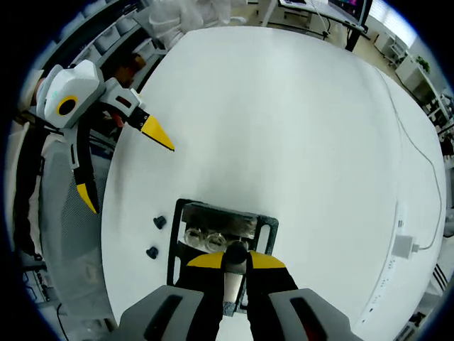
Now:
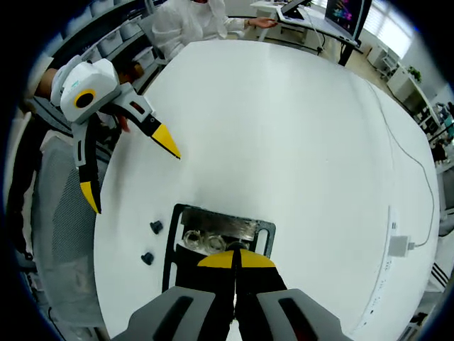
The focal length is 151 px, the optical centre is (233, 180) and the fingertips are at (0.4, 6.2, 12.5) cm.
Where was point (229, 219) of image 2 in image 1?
[230, 216]
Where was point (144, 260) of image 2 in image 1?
[149, 254]
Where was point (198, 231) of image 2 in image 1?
[198, 229]
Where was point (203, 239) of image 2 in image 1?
[204, 237]
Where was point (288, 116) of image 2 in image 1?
[292, 105]
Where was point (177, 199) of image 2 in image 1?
[179, 193]
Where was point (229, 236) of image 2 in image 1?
[229, 234]
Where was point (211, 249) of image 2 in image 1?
[211, 246]
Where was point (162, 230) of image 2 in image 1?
[165, 225]
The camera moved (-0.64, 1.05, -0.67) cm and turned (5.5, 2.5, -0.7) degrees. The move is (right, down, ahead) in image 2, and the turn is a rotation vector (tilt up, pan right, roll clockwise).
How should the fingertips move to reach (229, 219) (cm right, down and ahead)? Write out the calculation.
Match in image 1: (230, 216)
Lens distortion: small
Without the rotation = (230, 216) rotated by (-5.5, -2.5, 0.7) degrees = (223, 232)
Disparity in y = 232 - 219 = 13 px
Pixels from centre = 232 - 180 = 52 px
Depth = (focal length * move down - pixels from centre * move ahead) / disparity = (151 * 1.05 - 52 * (-0.67)) / 13 = (158.55 - (-34.84)) / 13 = 193.39 / 13 = 14.9 cm
Right of the camera = (x - centre x) * depth / focal length = (229 - 233) * 14.9 / 151 = -0.4 cm
Down from the camera = (y - centre y) * depth / focal length = (219 - 180) * 14.9 / 151 = 3.8 cm
Offset = (right, down, depth) - fingertips = (-0.4, 3.8, 14.9) - (0.4, 6.2, 12.5) = (-0.8, -2.4, 2.4) cm
If I closed now, would that point be between the fingertips? no
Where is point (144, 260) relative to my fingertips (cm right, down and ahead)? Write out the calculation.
Match in image 1: (149, 254)
Lens distortion: too large to triangulate
Depth: about 16.4 cm
Right of the camera: about -12.5 cm
Down from the camera: about 11.4 cm
Offset = (right, down, depth) - fingertips = (-12.5, 11.4, 16.4) - (0.4, 6.2, 12.5) = (-12.9, 5.2, 3.9) cm
If I closed now, would that point be between the fingertips? no
